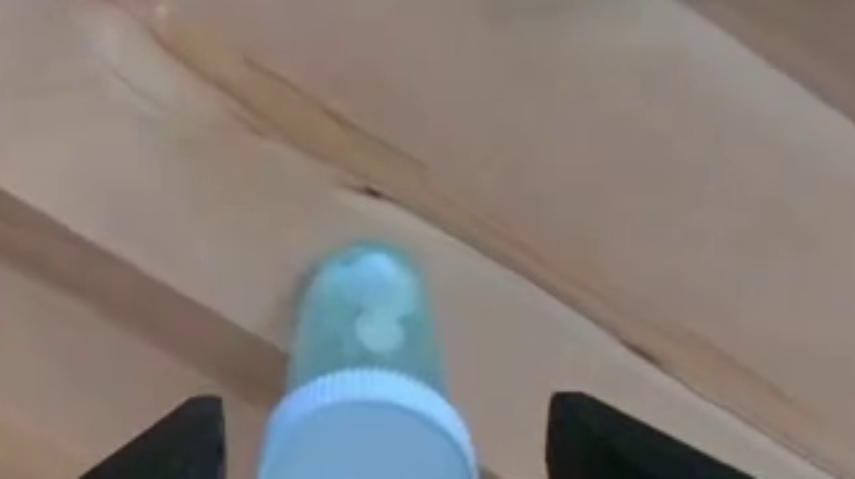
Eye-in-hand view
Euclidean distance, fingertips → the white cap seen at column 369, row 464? My estimate: 1.1 cm.
